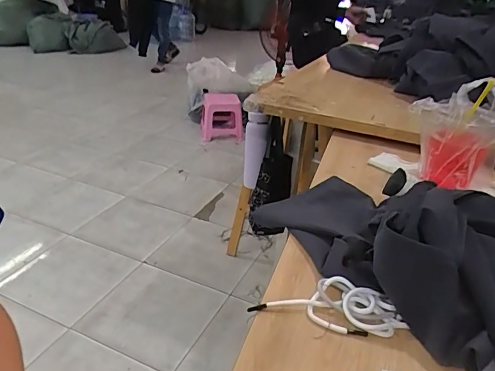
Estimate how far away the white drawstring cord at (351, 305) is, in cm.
49.7
